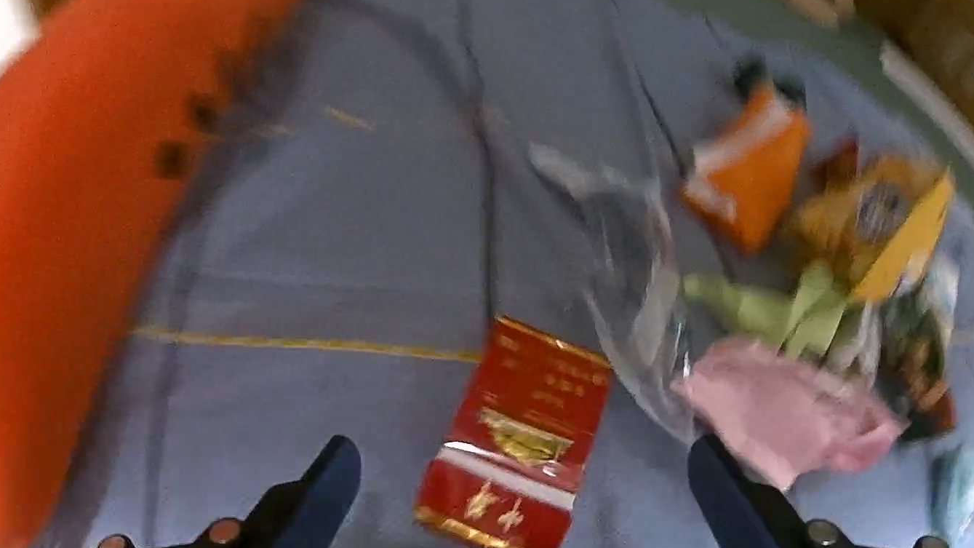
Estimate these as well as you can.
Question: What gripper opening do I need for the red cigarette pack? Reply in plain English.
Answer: Side to side, the width of the red cigarette pack is about 0.056m.

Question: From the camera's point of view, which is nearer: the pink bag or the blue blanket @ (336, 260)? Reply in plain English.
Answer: Of the pink bag and the blue blanket, the lower depth value goes to the pink bag.

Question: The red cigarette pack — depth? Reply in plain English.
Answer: The red cigarette pack lies at roughly 0.171m from the camera.

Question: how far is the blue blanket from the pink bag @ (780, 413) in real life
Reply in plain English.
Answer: A string stretched from the pink bag to the blue blanket would measure 0.229m.

